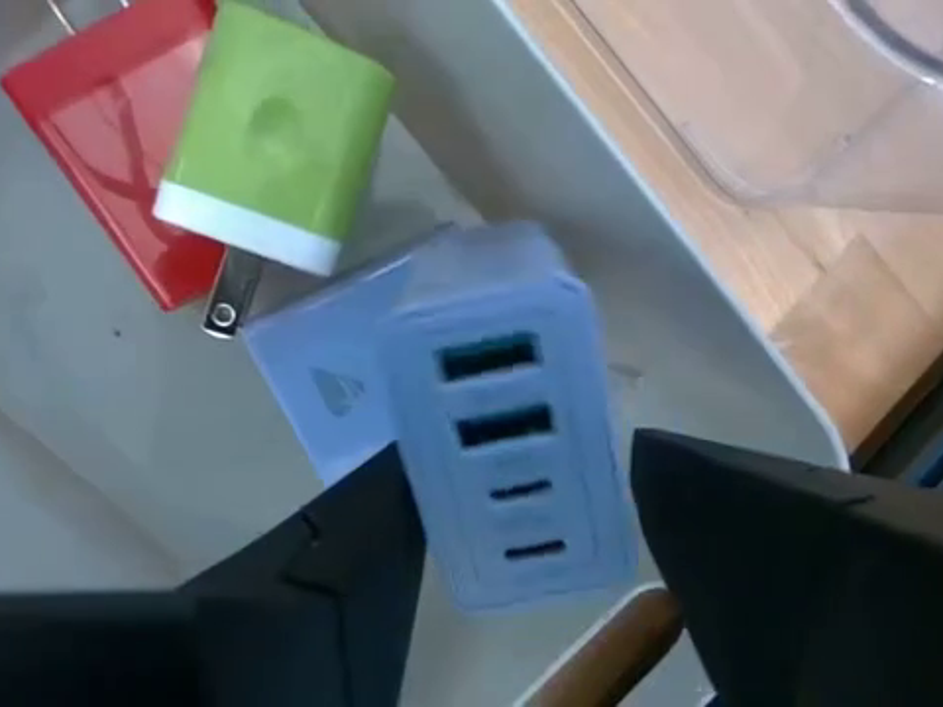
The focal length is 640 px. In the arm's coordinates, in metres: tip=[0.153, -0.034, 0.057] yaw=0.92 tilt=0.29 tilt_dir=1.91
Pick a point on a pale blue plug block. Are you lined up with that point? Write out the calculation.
Pale blue plug block: pixel (501, 442)
Where the gripper would land: (541, 460)
Offset right in the picture ≈ -0.011 m
Offset up in the picture ≈ 0.010 m
Picture right, in the arm's axes = (cos(yaw), sin(yaw)) = (cos(0.92), sin(0.92)) = (0.606, 0.796)
Picture up, in the arm's axes = (-sin(yaw), cos(yaw)) = (-0.796, 0.606)
Move = offset right * picture right + offset up * picture up = -0.011 * (0.606, 0.796) + 0.010 * (-0.796, 0.606) = (-0.015, -0.003) m
New position = tip + move = (0.153, -0.034) + (-0.015, -0.003) = (0.138, -0.037) m
Distance to move = sqrt((-0.015)^2 + (-0.003)^2) = 0.015 m
Lined up (within 0.02 m)? 0.015 < 0.02, so yes
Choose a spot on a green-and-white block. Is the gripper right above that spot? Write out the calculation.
Green-and-white block: pixel (272, 134)
Where the gripper would land: (541, 460)
Offset right in the picture ≈ -0.043 m
Offset up in the picture ≈ 0.055 m
Picture right, in the arm's axes = (cos(yaw), sin(yaw)) = (cos(0.92), sin(0.92)) = (0.606, 0.796)
Picture up, in the arm's axes = (-sin(yaw), cos(yaw)) = (-0.796, 0.606)
Move = offset right * picture right + offset up * picture up = -0.043 * (0.606, 0.796) + 0.055 * (-0.796, 0.606) = (-0.070, -0.001) m
New position = tip + move = (0.153, -0.034) + (-0.070, -0.001) = (0.083, -0.035) m
Distance to move = sqrt((-0.070)^2 + (-0.001)^2) = 0.070 m
Lined up (within 0.02 m)? 0.070 >= 0.02, so no
